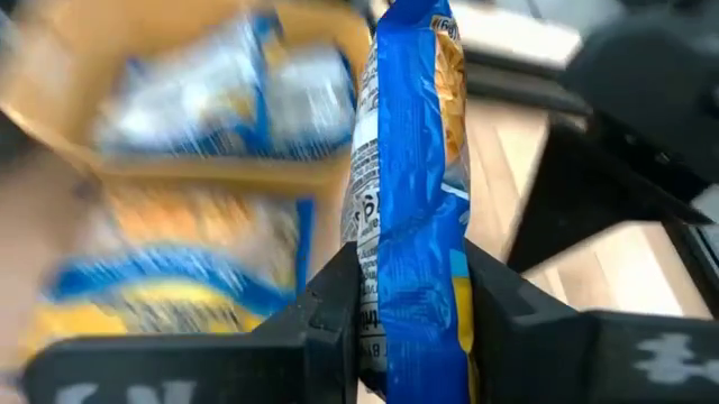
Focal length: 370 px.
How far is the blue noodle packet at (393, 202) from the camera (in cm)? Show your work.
Actual size ≈ 2.9 cm
Endpoints: (351, 203), (469, 201)
Size in the image = √((469 − 351)² + (203 − 201)²) = 118 px
Depth = focal length × actual size / size in the image = 370 × 2.9 / 118 = 9.1 cm
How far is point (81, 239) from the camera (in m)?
0.189
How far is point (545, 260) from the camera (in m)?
0.167
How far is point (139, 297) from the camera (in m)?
0.184
